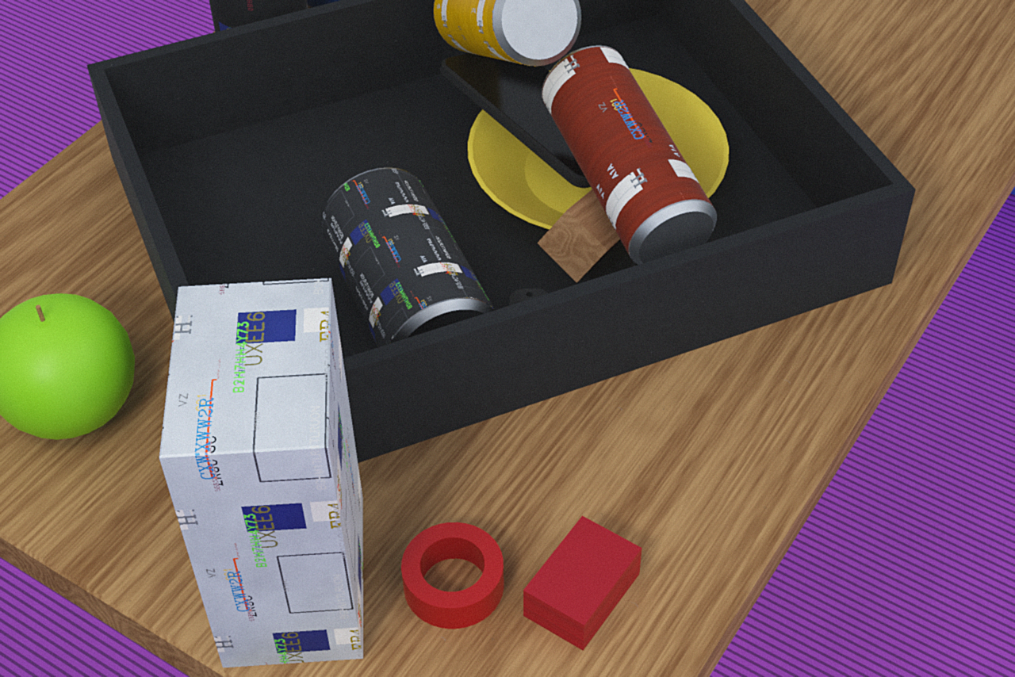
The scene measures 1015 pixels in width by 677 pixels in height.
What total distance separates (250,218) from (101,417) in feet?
0.615

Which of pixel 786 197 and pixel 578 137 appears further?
pixel 786 197

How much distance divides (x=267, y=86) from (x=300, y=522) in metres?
0.419

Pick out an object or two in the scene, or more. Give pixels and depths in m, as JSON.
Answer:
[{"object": "box", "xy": [266, 470], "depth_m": 0.611}]

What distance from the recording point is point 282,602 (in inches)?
26.94

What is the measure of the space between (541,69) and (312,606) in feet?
1.405

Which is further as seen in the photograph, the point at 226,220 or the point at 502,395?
the point at 226,220

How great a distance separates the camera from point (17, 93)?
2492 mm

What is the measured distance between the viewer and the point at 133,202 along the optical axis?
89.2 centimetres

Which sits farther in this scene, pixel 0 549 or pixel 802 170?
pixel 802 170

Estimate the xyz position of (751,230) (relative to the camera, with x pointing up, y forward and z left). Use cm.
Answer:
(5.9, 81.5, -13.2)

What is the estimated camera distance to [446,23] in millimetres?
934

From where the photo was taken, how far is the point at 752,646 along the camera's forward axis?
177.5 centimetres

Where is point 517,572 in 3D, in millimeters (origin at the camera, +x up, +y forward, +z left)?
(-118, 758, -5)

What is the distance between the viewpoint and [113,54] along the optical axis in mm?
2560

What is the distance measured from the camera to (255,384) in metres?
0.625

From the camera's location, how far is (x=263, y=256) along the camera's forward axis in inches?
35.78

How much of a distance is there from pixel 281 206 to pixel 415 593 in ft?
1.016
